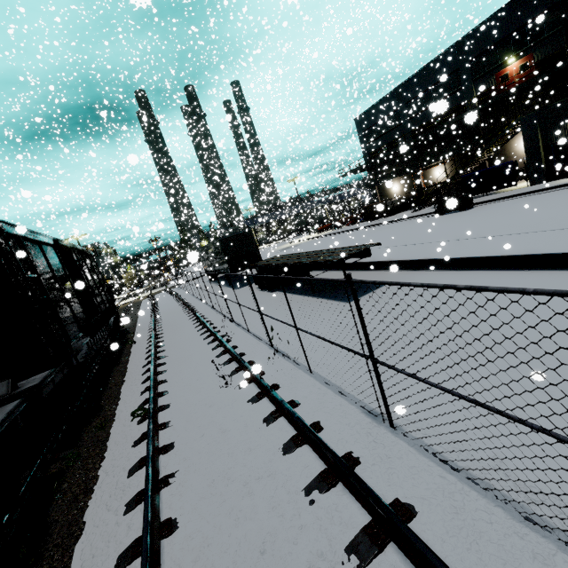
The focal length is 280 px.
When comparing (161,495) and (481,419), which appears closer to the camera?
(481,419)

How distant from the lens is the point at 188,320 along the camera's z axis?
13922mm

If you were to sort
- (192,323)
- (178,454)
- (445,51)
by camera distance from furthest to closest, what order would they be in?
(445,51), (192,323), (178,454)

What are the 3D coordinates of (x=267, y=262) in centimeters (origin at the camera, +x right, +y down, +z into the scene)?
(-99, -132, 1720)

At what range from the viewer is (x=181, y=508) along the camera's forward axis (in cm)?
343

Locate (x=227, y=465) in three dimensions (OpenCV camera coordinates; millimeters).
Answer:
(-773, 2489, 3895)

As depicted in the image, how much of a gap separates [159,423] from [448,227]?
1792 cm

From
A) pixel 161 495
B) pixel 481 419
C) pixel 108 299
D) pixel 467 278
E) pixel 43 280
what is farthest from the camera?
pixel 108 299

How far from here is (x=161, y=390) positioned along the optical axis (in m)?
6.98

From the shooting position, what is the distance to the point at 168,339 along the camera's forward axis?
38.2 feet

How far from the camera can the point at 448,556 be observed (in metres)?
2.21

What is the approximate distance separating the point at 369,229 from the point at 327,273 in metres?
16.9

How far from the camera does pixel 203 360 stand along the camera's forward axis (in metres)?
8.02

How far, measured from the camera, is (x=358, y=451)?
11.2 feet

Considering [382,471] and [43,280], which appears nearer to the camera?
[382,471]

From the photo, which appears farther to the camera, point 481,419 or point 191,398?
point 191,398

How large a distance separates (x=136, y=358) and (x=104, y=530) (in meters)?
7.93

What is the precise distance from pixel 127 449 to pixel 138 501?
5.47ft

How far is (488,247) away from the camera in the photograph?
970cm

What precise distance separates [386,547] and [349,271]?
1341 cm

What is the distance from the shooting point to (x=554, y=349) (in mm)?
4668

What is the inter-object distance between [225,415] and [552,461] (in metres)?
4.38

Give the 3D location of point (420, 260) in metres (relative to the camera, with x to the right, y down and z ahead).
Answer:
(5.31, -0.92, 11.06)
